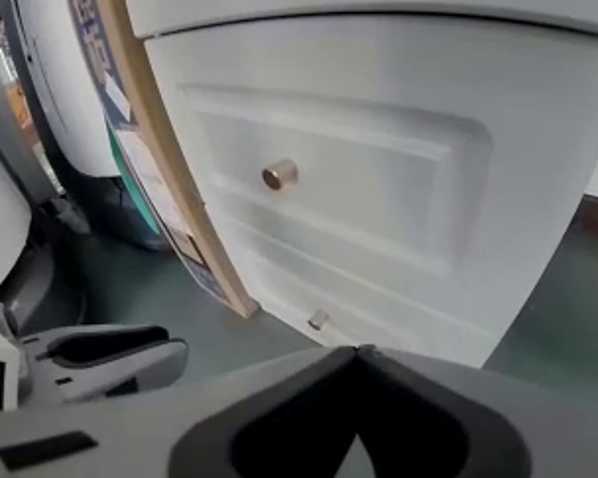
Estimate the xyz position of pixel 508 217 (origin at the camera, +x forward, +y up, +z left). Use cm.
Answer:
(14.3, 1.0, -11.9)

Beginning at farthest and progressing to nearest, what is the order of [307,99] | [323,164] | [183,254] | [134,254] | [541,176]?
[134,254], [183,254], [323,164], [307,99], [541,176]

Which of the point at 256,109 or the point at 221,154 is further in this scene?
the point at 221,154

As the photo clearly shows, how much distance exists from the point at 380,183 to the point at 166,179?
0.32 m

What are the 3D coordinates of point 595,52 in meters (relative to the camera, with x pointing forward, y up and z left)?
(0.066, 0.072, -0.112)

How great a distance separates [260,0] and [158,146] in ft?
0.86

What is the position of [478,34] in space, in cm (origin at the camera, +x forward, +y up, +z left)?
(9.4, 8.8, -7.4)

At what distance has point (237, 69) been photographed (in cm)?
20.7

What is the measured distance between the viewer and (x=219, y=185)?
350mm

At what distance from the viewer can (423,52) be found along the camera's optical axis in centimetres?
11.6

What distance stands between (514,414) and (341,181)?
0.18 meters

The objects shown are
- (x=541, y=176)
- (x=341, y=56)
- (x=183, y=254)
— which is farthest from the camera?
(x=183, y=254)

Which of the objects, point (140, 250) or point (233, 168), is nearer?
point (233, 168)

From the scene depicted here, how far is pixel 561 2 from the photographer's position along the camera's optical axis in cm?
6.0

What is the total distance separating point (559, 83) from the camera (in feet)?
0.28

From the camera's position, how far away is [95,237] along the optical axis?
0.91 metres

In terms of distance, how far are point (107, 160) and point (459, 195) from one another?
0.68 metres

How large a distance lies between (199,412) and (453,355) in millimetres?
282

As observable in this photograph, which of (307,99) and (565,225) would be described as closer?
(565,225)

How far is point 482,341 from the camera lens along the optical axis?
0.23m

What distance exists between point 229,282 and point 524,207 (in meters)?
0.48

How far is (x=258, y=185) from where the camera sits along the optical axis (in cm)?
29.5

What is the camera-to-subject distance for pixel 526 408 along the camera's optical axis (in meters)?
0.06
